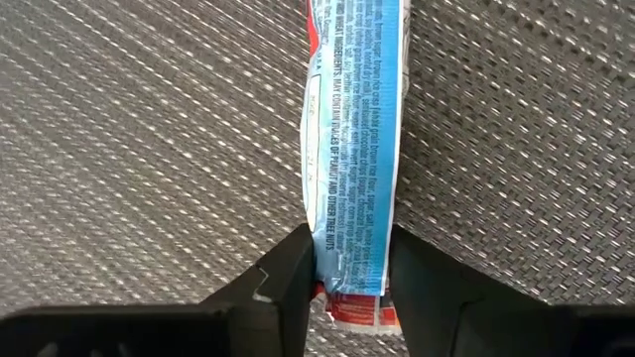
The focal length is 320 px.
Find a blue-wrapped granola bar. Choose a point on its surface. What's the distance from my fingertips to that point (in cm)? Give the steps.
Where the fingertips would meet: at (350, 237), depth ≈ 11.0 cm
Blue-wrapped granola bar: at (353, 149), depth ≈ 8.7 cm
Ahead = object depth − fingertip depth = 8.7 − 11.0 = -2.3 cm
Right of the fingertips ≈ -0.1 cm
Down from the fingertips ≈ -2.8 cm
Distance = √(ahead² + right² + down²) = √((-2.3)² + (-0.1)² + (-2.8)²) = 3.6 cm
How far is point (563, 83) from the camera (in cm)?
10.0
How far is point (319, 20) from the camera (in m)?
0.09
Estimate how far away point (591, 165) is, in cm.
10.0
